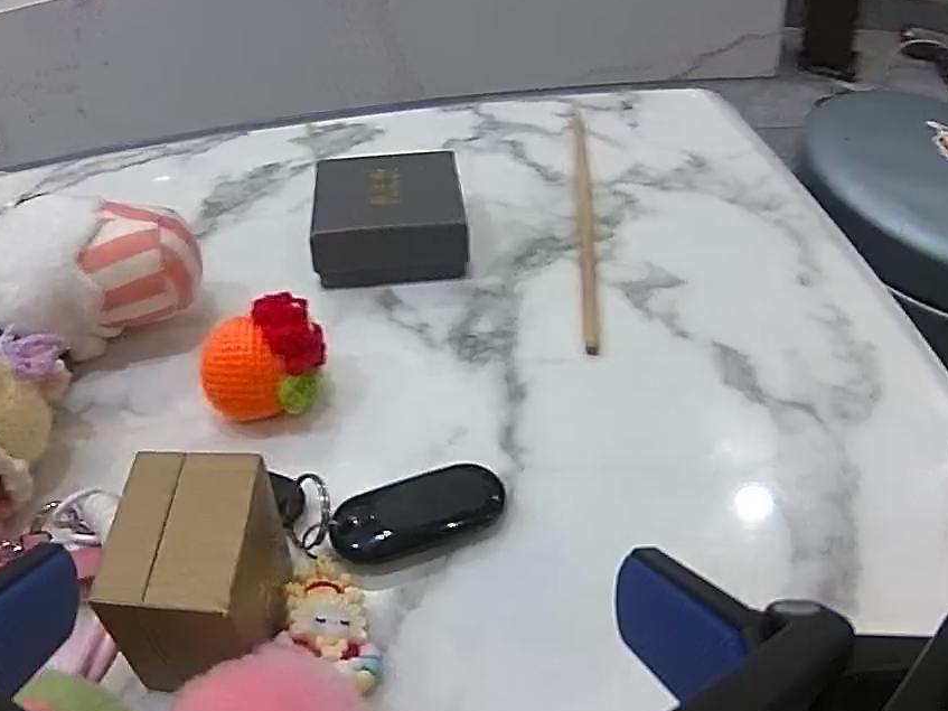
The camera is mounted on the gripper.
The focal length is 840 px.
(1) Suppose the crochet bunny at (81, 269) gets flicked horizontally so it crosses the whole picture before leaving. Does it go right or left?
(A) right
(B) left
Solution: (A) right
(2) Starting from the centre of the picture, which direction leads away from the crochet bunny, left or right?
(A) left
(B) right
Solution: (B) right
